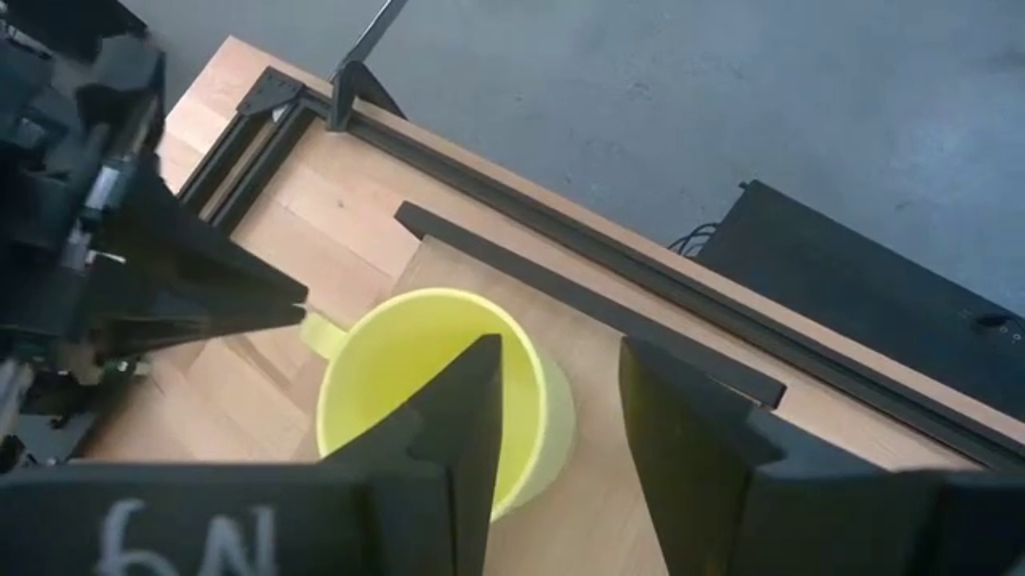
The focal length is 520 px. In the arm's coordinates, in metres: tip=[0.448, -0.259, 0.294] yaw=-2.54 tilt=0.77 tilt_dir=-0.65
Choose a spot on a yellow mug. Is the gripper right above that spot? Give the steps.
Yellow mug: at (378, 343)
Spot straight below the gripper: (642, 452)
Offset right in the image ≈ -0.082 m
Offset up in the image ≈ 0.029 m
Image right, in the arm's axes = (cos(yaw), sin(yaw)) = (cos(-2.54), sin(-2.54)) = (-0.824, -0.566)
Image up, in the arm's axes = (-sin(yaw), cos(yaw)) = (0.566, -0.824)
Move = offset right × image right + offset up × image up = -0.082 × (-0.824, -0.566) + 0.029 × (0.566, -0.824) = (0.084, 0.023) m
Target = tip + move = (0.448, -0.259) + (0.084, 0.023) = (0.532, -0.236) m
Length of the move = √(0.084² + 0.023²) = 0.087 m
Lined up (within 0.02 m)? 0.087 ≥ 0.02, so no
